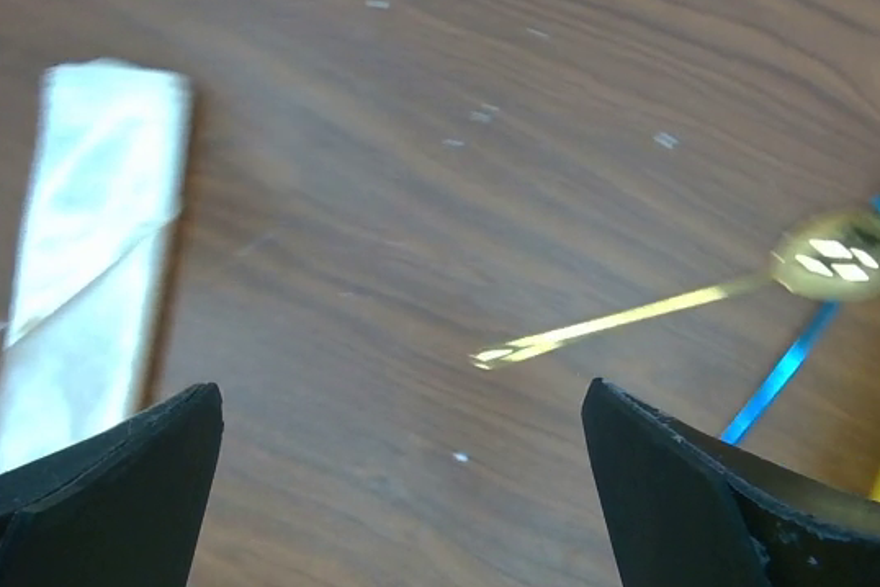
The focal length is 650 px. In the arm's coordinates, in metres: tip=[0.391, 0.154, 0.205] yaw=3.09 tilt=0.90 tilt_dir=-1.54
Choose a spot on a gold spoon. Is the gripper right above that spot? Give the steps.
Gold spoon: pixel (849, 255)
Spot straight below the gripper: (445, 360)
Offset right in the picture ≈ 0.188 m
Offset up in the picture ≈ 0.050 m
Picture right, in the arm's axes = (cos(yaw), sin(yaw)) = (cos(3.09), sin(3.09)) = (-0.999, 0.052)
Picture up, in the arm's axes = (-sin(yaw), cos(yaw)) = (-0.052, -0.999)
Move = offset right × picture right + offset up × picture up = 0.188 × (-0.999, 0.052) + 0.050 × (-0.052, -0.999) = (-0.190, -0.040) m
Target = tip + move = (0.391, 0.154) + (-0.190, -0.040) = (0.201, 0.114) m
Distance to move = √((-0.190)² + (-0.040)²) = 0.194 m
Lined up (within 0.02 m)? 0.194 ≥ 0.02, so no
